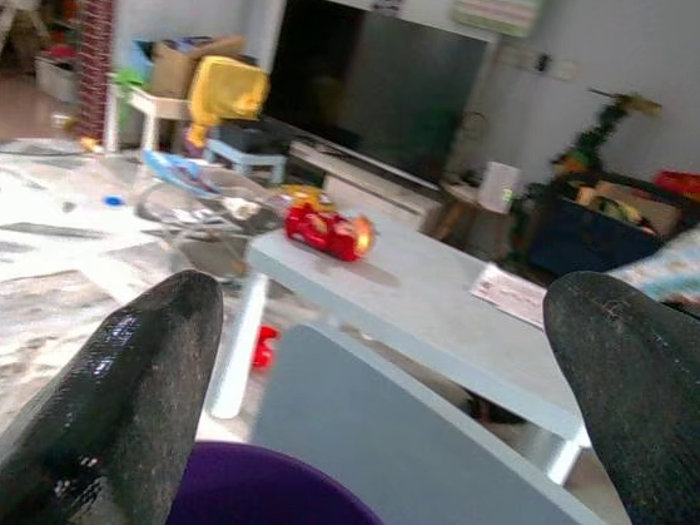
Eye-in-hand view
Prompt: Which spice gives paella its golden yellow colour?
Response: Saffron

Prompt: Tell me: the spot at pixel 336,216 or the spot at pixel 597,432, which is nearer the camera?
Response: The spot at pixel 597,432.

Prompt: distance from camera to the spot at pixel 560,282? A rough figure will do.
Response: 10 centimetres.

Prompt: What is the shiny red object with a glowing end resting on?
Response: It is resting on the white table.

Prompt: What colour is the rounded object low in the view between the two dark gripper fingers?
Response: The rounded object between the fingers is purple.

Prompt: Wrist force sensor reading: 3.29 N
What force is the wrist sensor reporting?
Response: The wrist sensor is reporting 3.29 N.

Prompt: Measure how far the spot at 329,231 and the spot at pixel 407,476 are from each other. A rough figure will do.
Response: 66 centimetres.

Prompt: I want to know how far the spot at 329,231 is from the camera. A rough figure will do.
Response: 104 centimetres.

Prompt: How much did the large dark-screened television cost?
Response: I can't tell the television's price from a photo.

